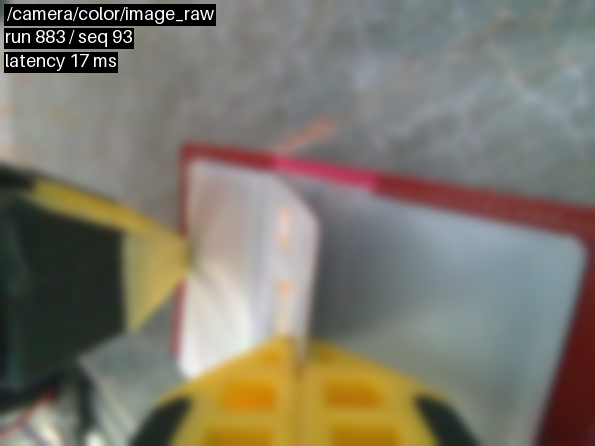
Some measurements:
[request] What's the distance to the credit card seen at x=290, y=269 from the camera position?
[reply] 97 millimeters.
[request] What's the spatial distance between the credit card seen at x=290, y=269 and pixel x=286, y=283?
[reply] 5 millimeters.
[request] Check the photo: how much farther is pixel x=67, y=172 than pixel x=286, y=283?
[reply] 217 millimeters.
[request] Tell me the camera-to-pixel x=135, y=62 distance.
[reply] 204 millimeters.
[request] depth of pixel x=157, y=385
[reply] 217 millimeters.
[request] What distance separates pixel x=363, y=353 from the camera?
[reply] 108 millimeters.
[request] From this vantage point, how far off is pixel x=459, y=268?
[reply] 86 millimeters.
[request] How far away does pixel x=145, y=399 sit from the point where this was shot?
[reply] 232 millimeters.
